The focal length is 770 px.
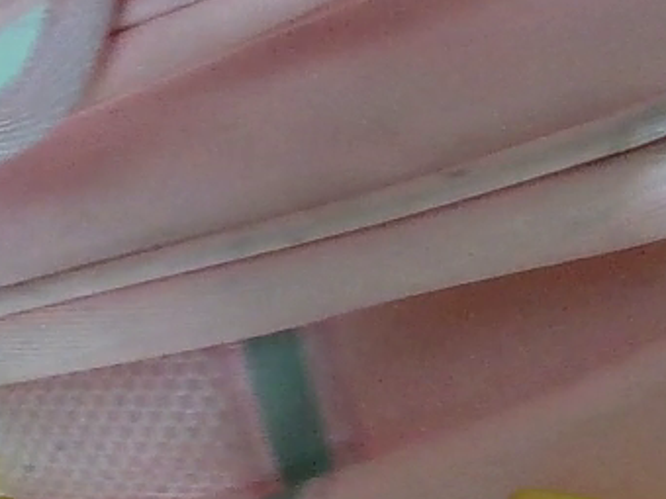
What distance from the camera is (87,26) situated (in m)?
0.110

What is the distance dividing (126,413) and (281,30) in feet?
0.211

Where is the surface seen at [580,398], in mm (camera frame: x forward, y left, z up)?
(96, -30, -18)

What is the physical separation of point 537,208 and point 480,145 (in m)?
0.010

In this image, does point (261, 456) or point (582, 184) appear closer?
point (582, 184)

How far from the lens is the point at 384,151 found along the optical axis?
0.100 meters

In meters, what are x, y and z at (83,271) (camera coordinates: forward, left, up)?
(0.116, 0.039, -0.003)

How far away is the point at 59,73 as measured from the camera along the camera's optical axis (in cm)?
11.2

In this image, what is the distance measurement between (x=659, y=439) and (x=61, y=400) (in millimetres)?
89

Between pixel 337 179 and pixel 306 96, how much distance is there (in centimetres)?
1.2

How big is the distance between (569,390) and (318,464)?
0.038 m

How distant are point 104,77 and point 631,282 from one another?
3.05 inches

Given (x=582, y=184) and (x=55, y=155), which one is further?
(x=55, y=155)

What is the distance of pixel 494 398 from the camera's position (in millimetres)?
104

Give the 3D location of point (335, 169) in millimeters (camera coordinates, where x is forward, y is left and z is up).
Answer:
(103, 0, 11)

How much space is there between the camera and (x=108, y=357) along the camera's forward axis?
117mm

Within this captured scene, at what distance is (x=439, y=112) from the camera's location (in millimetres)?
98

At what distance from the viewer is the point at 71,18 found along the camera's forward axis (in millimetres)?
110

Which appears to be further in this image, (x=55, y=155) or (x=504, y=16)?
(x=55, y=155)

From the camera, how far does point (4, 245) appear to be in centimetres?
12.3

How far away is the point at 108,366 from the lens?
0.120 meters
